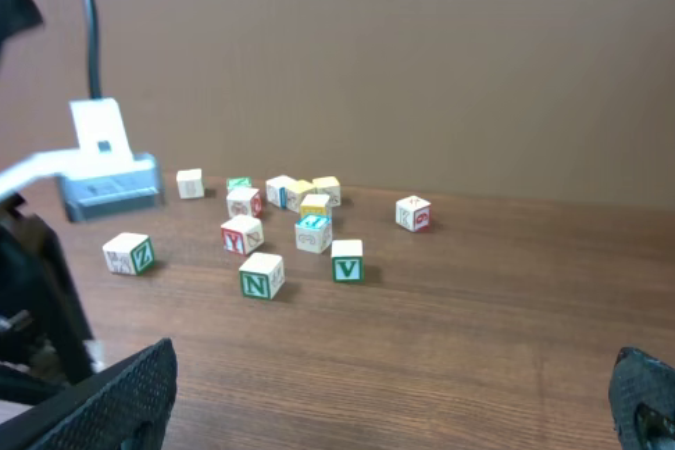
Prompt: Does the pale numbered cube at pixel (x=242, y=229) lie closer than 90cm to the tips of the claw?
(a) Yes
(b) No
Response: a

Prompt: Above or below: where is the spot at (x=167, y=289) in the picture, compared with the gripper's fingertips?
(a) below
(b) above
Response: b

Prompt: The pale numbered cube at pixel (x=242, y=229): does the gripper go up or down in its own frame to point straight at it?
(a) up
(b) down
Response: b

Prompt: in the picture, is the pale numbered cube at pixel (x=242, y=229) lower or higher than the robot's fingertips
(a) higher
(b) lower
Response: a

